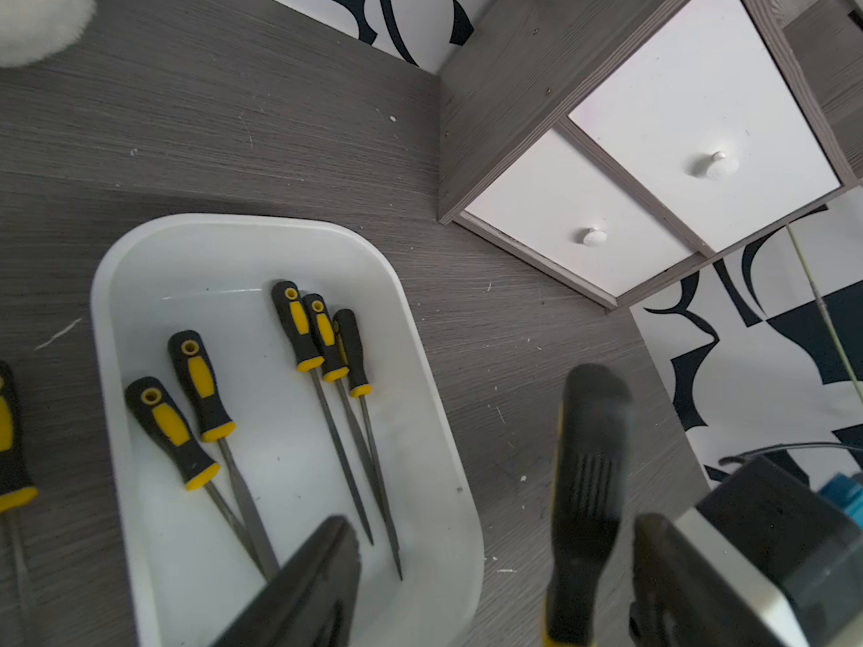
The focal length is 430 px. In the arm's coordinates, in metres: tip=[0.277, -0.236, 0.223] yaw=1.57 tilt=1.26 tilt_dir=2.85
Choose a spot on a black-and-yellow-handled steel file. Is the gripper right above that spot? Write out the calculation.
Black-and-yellow-handled steel file: pixel (587, 494)
Going straight down, the gripper lands at: (213, 613)
Offset right in the image ≈ 0.008 m
Offset up in the image ≈ 0.006 m
Image right, in the arm's axes = (cos(yaw), sin(yaw)) = (cos(1.57), sin(1.57)) = (0.001, 1.000)
Image up, in the arm's axes = (-sin(yaw), cos(yaw)) = (-1.000, 0.001)
Move = offset right · image right + offset up · image up = 0.008 · (0.001, 1.000) + 0.006 · (-1.000, 0.001) = (-0.006, 0.008) m
Target = tip + move = (0.277, -0.236) + (-0.006, 0.008) = (0.271, -0.228) m
Distance to move = √((-0.006)² + 0.008²) = 0.010 m
Lined up (within 0.02 m)? 0.010 < 0.02, so yes
